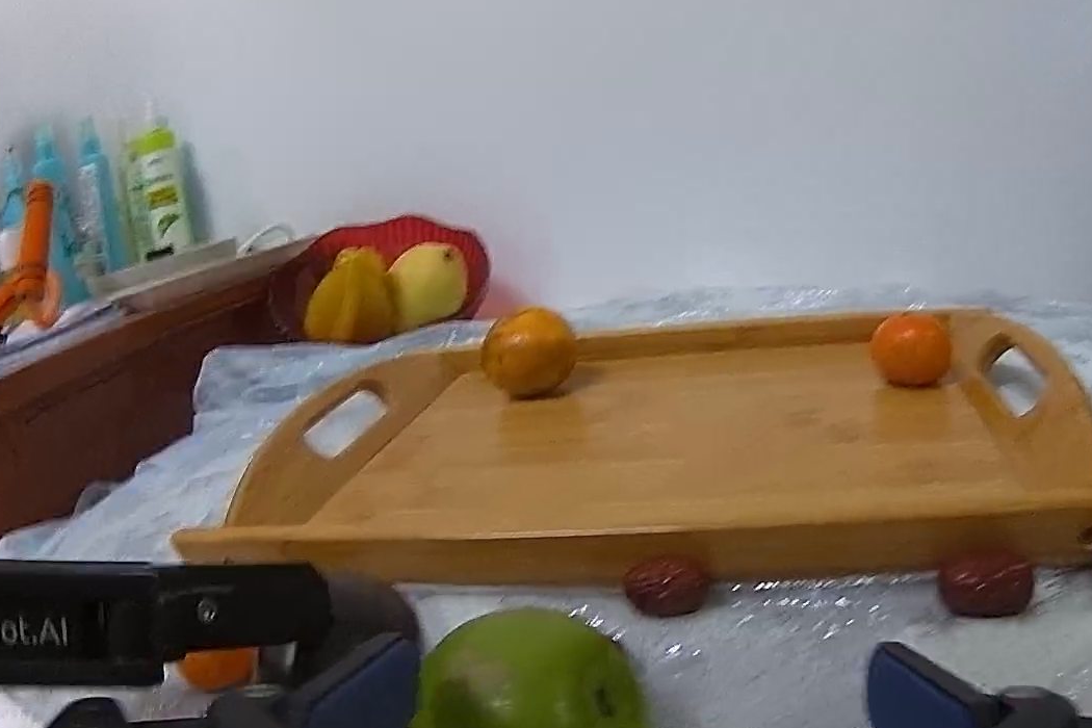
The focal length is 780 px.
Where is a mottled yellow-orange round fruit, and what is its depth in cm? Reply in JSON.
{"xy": [528, 353], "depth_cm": 42.0}
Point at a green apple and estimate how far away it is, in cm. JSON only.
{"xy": [528, 717], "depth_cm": 16.2}
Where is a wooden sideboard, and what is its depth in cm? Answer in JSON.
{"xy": [29, 399], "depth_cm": 43.1}
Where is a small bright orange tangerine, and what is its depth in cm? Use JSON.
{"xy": [910, 349], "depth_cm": 37.2}
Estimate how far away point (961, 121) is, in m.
0.694
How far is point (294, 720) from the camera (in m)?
0.089
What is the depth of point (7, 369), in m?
0.419
